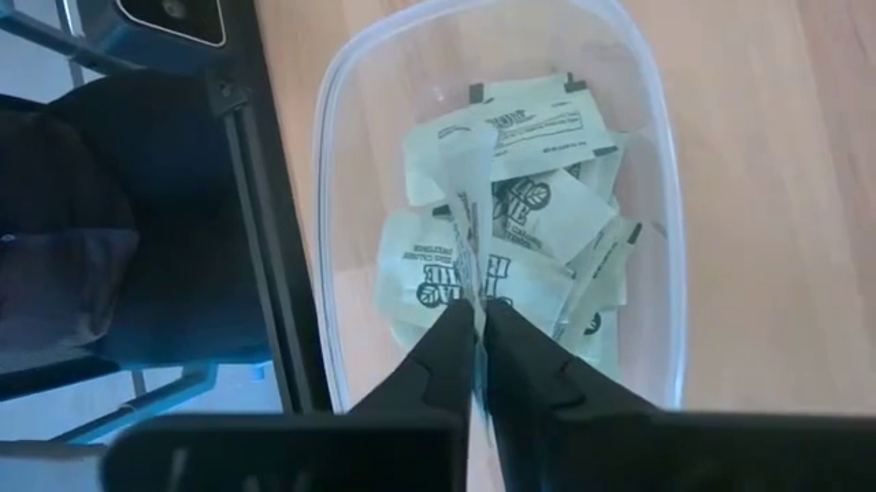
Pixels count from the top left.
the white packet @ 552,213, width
2.9cm

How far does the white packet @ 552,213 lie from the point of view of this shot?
12.9cm

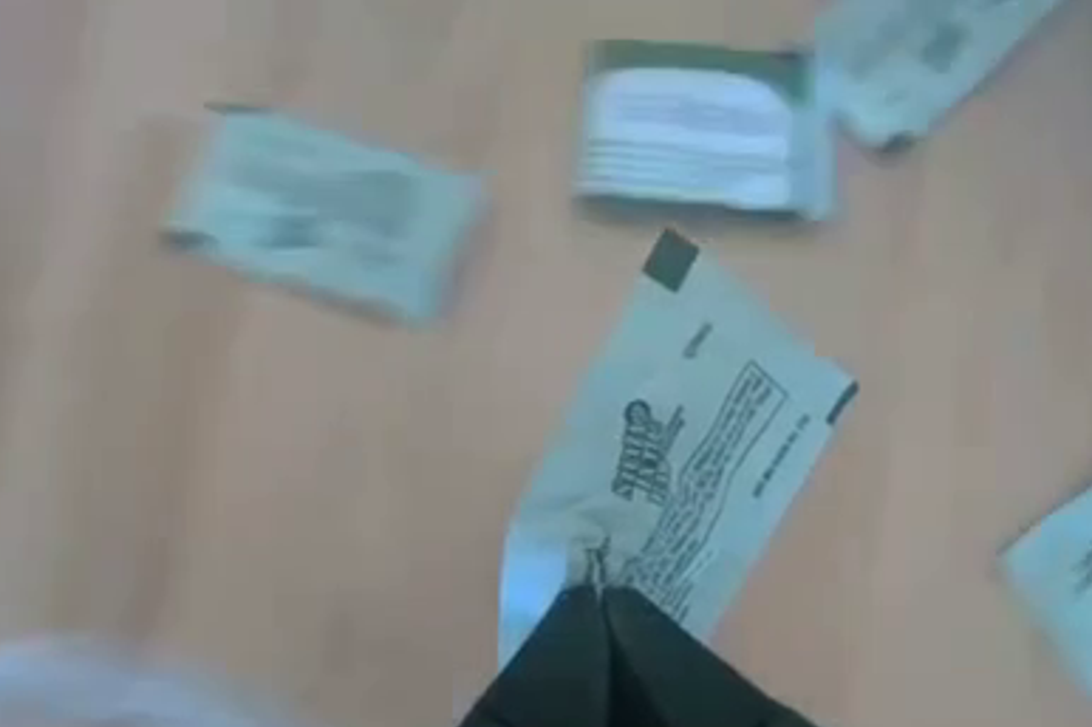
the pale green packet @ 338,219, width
3.4cm

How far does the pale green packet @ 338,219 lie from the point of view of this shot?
19.7cm

